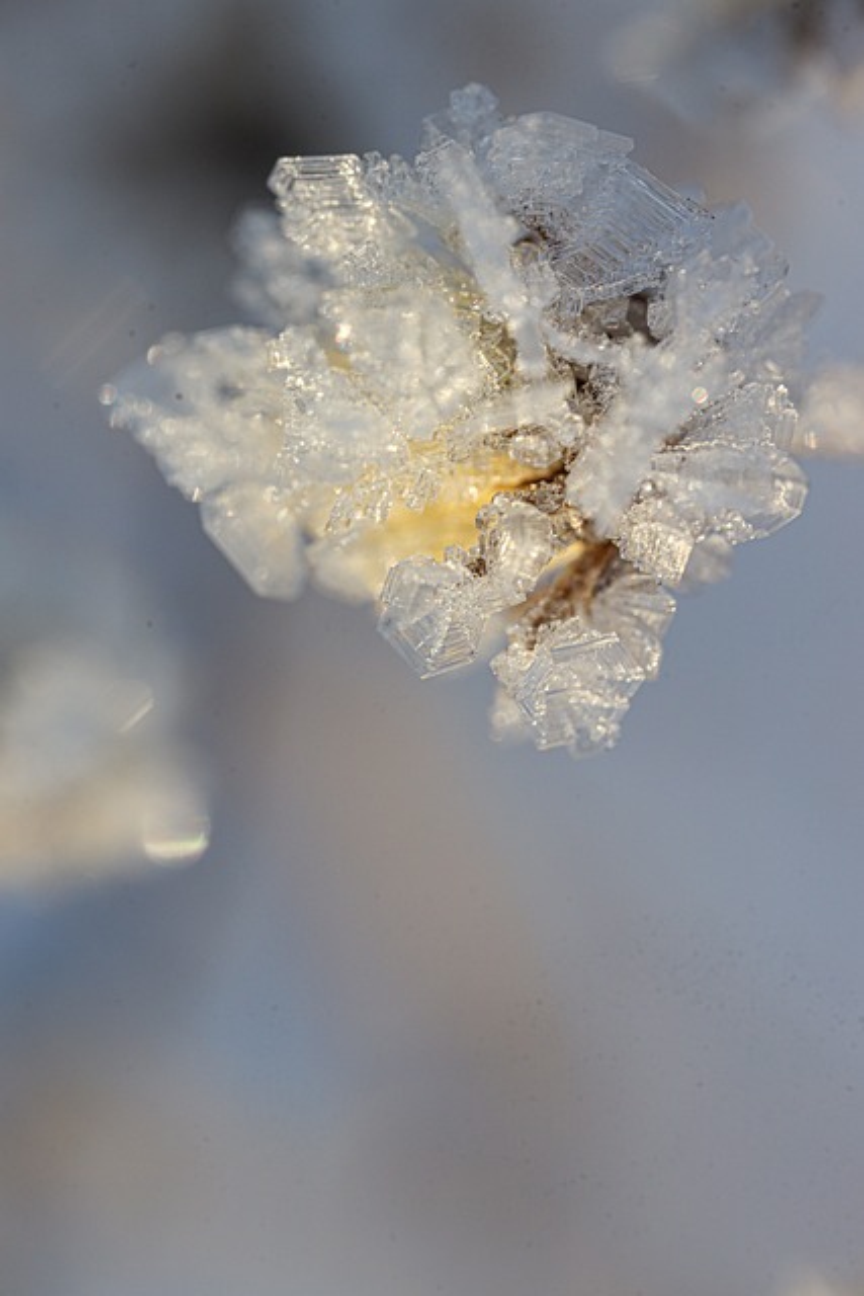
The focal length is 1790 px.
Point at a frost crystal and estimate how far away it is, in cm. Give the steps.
Location: (494, 401)
Edge pixels: (154, 347), (798, 468)
Size in the image = sqrt((798 - 154)^2 + (468 - 347)^2) = 655 px
Actual size ≈ 1.5 cm
Distance from the camera = focal length * actual size / size in the image = 1790 * 1.5 / 655 = 4.1 cm
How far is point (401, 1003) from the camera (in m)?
0.048
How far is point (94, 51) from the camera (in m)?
0.048
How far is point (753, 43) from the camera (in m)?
0.048
